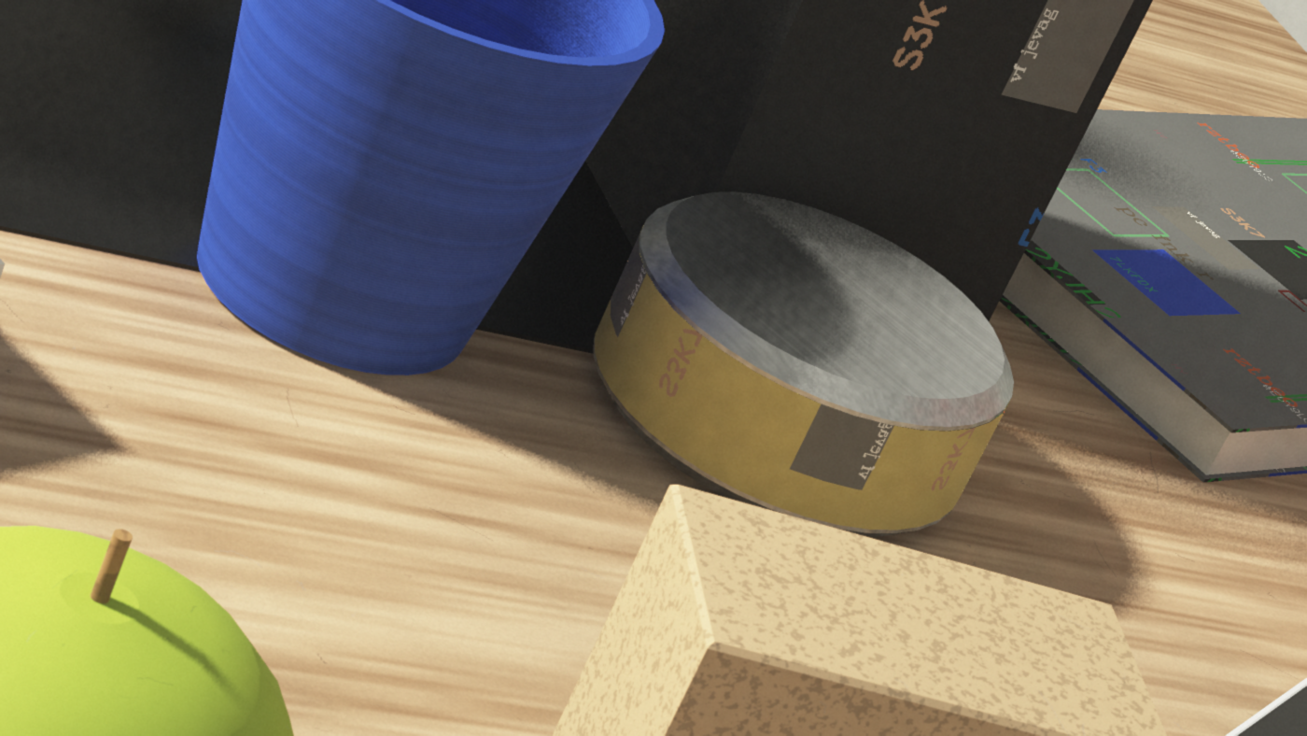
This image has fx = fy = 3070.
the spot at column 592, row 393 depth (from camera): 25 inches.
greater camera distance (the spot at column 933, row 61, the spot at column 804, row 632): The spot at column 933, row 61.
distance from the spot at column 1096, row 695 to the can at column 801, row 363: 8 inches.
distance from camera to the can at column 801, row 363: 24 inches.
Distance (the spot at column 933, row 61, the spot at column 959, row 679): 11 inches.
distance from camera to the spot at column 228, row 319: 24 inches.
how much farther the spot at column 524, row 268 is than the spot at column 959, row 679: 11 inches.
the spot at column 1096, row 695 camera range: 16 inches.
